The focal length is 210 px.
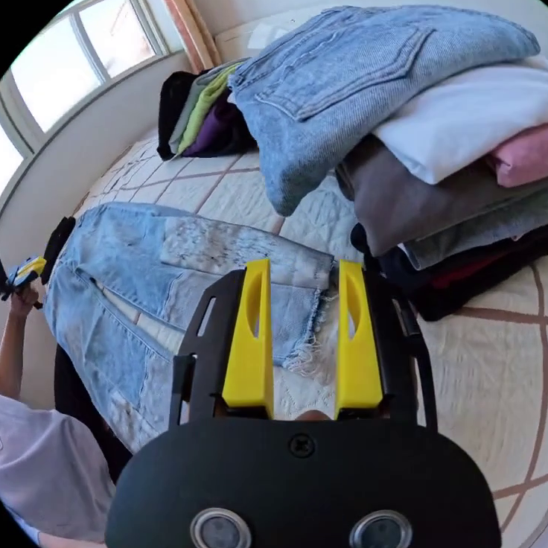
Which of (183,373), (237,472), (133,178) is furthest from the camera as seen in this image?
(133,178)

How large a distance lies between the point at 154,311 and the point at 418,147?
34.0 cm

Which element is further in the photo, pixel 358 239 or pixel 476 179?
pixel 358 239

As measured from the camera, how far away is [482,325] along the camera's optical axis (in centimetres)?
13.3

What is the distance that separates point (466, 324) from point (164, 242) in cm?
43.6

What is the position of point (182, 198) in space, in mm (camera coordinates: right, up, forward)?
(-199, 162, 419)

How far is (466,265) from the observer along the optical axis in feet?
0.391

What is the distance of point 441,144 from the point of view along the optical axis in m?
0.066

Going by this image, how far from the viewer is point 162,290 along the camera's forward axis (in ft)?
0.960

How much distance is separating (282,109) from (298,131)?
0.124 ft

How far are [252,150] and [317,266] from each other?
0.353 m

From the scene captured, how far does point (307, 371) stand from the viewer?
0.180 metres

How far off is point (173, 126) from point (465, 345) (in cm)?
69.8

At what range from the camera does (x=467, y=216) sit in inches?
3.31

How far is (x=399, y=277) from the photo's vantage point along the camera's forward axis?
15.9 centimetres

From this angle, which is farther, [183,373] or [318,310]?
[318,310]

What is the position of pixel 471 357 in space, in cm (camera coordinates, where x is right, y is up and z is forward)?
(18.3, -7.6, 12.7)

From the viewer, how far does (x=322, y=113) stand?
111 mm

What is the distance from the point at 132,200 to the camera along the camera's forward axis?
0.531m

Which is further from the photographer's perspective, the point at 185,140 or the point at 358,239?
the point at 185,140

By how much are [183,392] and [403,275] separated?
6.80 inches

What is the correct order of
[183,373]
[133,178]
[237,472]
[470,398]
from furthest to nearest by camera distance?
[133,178] → [470,398] → [183,373] → [237,472]

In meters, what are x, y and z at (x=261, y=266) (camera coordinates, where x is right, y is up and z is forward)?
(-0.006, 0.004, 0.108)
